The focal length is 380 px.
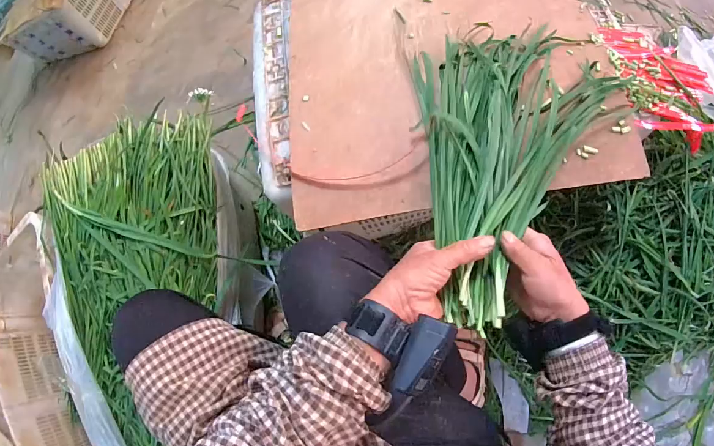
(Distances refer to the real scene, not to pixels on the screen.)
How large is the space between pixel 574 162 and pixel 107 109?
4.398ft

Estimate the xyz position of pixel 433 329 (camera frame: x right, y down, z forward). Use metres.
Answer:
(0.062, 0.087, 0.295)

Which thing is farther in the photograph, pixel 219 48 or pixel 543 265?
pixel 219 48

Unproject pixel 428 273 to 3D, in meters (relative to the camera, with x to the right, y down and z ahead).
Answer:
(0.063, 0.045, 0.325)

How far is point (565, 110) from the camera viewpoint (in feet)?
1.32

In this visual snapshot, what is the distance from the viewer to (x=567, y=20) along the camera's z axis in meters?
0.44

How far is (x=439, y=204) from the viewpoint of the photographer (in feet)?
1.27

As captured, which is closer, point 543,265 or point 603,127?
point 543,265

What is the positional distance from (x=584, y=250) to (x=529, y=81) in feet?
1.01

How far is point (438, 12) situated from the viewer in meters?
0.47

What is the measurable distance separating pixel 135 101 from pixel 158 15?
34.4 centimetres

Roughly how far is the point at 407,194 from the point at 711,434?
0.73 m

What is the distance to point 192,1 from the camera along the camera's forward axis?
105.5 cm

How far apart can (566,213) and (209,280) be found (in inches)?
23.58

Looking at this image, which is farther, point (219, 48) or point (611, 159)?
point (219, 48)

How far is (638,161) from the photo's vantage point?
0.39m

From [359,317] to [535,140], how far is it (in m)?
0.28

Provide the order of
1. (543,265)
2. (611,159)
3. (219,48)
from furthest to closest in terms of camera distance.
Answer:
(219,48)
(611,159)
(543,265)

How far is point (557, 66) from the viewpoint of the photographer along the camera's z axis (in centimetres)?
42.5

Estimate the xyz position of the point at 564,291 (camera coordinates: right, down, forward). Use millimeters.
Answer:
(192, 62, 307)

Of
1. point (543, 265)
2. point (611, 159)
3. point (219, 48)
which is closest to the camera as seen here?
point (543, 265)

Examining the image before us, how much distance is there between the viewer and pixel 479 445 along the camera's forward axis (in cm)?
35.1

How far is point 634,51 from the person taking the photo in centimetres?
42.2
